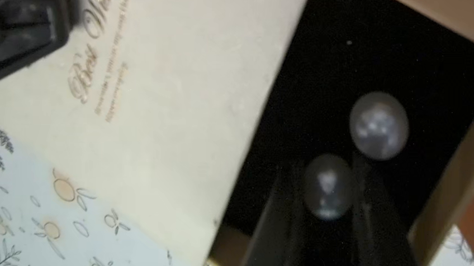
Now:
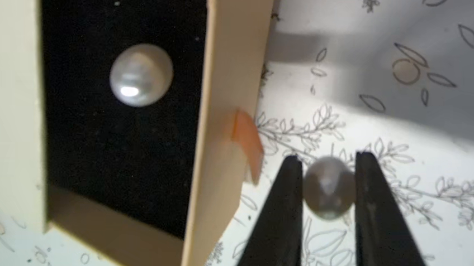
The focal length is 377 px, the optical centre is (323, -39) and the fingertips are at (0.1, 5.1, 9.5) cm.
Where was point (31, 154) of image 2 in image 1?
[217, 187]
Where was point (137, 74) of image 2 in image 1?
[382, 127]
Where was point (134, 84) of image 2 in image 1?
[378, 137]
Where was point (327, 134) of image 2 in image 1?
out of view
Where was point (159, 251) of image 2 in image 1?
out of view
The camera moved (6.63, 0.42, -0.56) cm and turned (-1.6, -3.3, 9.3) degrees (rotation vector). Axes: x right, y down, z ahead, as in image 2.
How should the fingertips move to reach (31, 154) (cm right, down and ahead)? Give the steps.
In image 1: (217, 187)
Lens distortion: small
Without the rotation = (217, 187) rotated by (1.6, 3.3, -9.3) degrees = (277, 182)
Disparity in x = 277 - 31 = 246 px
Pixels from centre = 277 - 323 = -46 px
Depth = (focal length × move right - pixels from centre × move ahead) / disparity = (377 × 6.63 - (-46) × (-0.56)) / 246 = (2499.51 - 25.76) / 246 = 2473.75 / 246 = 10.1 cm
Right of the camera ≈ -7.9 cm
Down from the camera ≈ 4.8 cm
From the fingertips = (right, down, depth) - fingertips = (-7.9, 4.8, 10.1) - (0.1, 5.1, 9.5) = (-8.0, -0.3, 0.6) cm
Between the fingers? no
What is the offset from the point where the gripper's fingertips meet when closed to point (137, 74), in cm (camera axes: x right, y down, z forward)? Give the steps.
In image 1: (382, 127)
Lens distortion: small
Without the rotation = (382, 127) rotated by (1.6, 3.3, -9.3) degrees = (429, 103)
Disparity in x = 429 - 137 = 292 px
Pixels from centre = 429 - 323 = 106 px
Depth = (focal length × move right - pixels from centre × move ahead) / disparity = (377 × 6.63 - 106 × (-0.56)) / 292 = (2499.51 - (-59.36)) / 292 = 2558.87 / 292 = 8.8 cm
Right of the camera = (x - centre x) × depth / focal length = (137 - 323) × 8.8 / 377 = -4.3 cm
Down from the camera = (y - centre y) × depth / focal length = (74 - (-39)) × 8.8 / 377 = 2.6 cm
From the fingertips = (right, down, depth) - fingertips = (-4.3, 2.6, 8.8) - (0.1, 5.1, 9.5) = (-4.4, -2.5, -0.7) cm
Between the fingers? no
